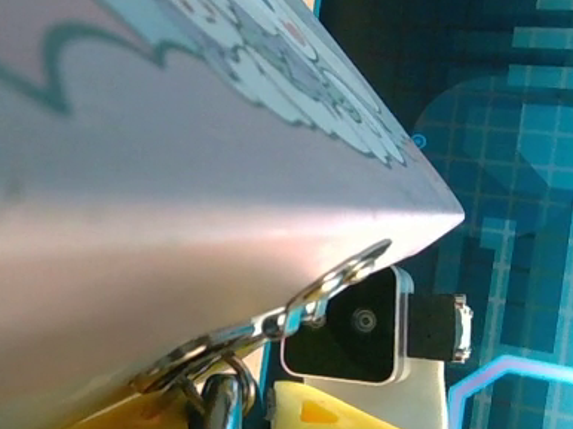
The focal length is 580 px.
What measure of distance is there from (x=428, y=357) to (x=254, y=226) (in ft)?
0.537

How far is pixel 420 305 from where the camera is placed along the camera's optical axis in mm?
212

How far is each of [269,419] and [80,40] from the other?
0.180 feet

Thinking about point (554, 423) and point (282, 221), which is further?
point (554, 423)

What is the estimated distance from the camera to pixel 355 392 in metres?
0.209

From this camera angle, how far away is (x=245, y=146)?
0.224ft

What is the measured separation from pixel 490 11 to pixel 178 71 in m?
0.694

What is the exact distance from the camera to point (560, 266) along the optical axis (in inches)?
25.48

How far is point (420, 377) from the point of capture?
209 millimetres

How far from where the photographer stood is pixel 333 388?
0.695 ft

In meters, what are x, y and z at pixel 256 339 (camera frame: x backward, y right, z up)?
(-0.093, -0.005, -0.020)

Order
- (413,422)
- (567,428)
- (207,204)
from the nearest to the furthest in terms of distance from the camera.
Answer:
(207,204) → (413,422) → (567,428)

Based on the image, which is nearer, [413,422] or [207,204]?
[207,204]

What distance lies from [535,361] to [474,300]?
8.6 cm

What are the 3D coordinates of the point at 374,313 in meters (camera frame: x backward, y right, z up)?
(-0.206, 0.030, -0.035)

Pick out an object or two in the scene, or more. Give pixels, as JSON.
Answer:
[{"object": "thin wire ring", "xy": [244, 380]}]

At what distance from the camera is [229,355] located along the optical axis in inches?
3.42

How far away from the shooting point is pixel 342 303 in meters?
0.210
